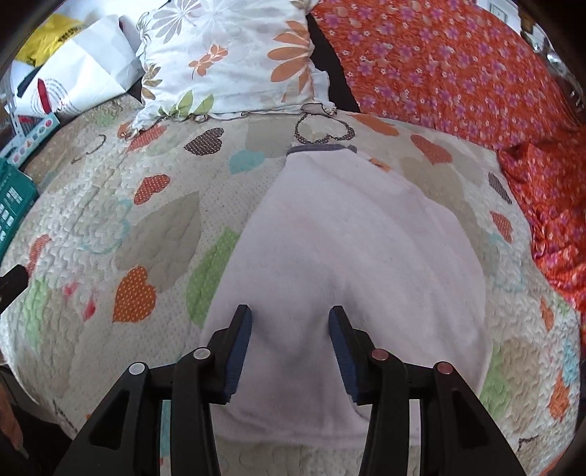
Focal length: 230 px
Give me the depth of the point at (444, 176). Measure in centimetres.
28.2 centimetres

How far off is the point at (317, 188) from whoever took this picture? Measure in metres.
0.171 metres

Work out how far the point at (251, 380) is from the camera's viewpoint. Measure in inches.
4.3 inches

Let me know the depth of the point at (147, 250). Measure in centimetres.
21.0 centimetres

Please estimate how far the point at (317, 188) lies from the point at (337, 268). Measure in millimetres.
71 millimetres

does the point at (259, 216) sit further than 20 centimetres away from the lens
No

